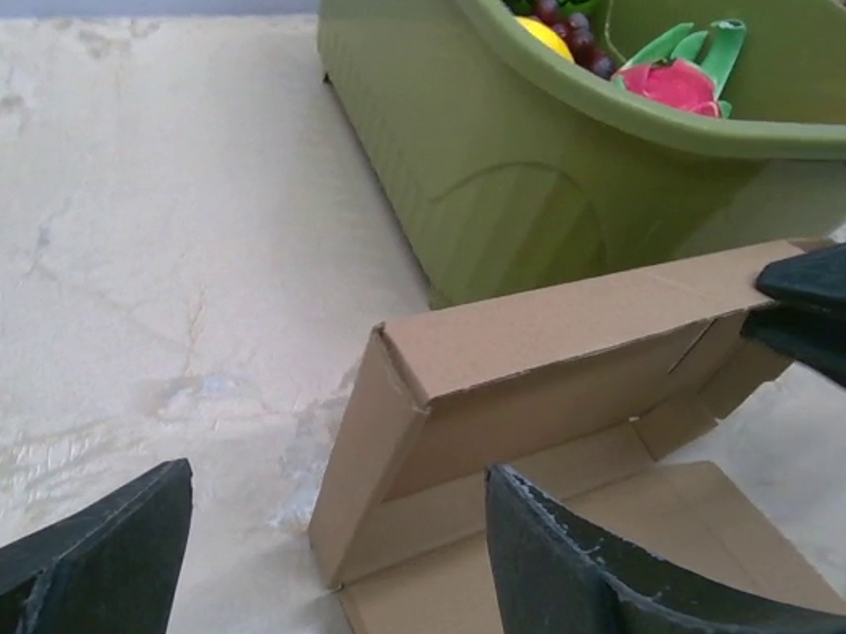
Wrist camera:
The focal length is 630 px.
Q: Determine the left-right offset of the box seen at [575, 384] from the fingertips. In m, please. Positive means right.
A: 0.099
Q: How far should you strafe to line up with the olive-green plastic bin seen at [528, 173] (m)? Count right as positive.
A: 0.078
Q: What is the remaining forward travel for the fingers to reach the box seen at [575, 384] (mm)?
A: 101
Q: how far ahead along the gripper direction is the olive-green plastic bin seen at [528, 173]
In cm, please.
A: 16.6
